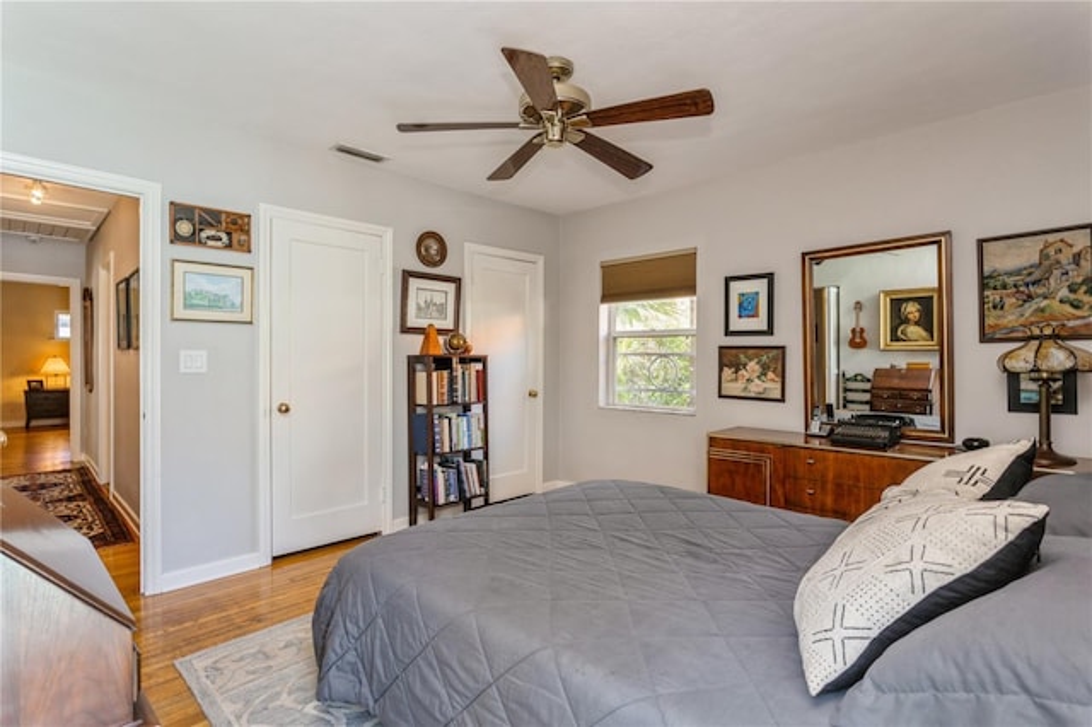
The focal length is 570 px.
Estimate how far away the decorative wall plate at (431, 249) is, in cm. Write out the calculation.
Endpoints: (431, 230), (431, 268)
Actual size ≈ 28.3 cm
Size in the image = 268 - 230 = 38 px
Distance from the camera = focal length × actual size / size in the image = 570 × 28.3 / 38 = 424.5 cm
